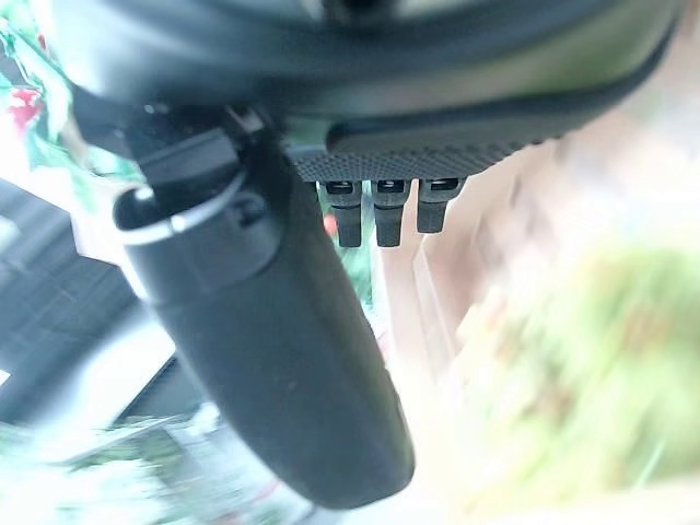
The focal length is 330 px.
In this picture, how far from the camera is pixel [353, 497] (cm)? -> The camera is 8.2cm from pixel [353, 497].
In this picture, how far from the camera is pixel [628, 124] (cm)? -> The camera is 28.8cm from pixel [628, 124].
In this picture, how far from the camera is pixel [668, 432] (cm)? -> The camera is 18.4cm from pixel [668, 432].
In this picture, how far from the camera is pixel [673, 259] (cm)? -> The camera is 22.7cm from pixel [673, 259].
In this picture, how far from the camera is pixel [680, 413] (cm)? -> The camera is 18.4cm from pixel [680, 413].
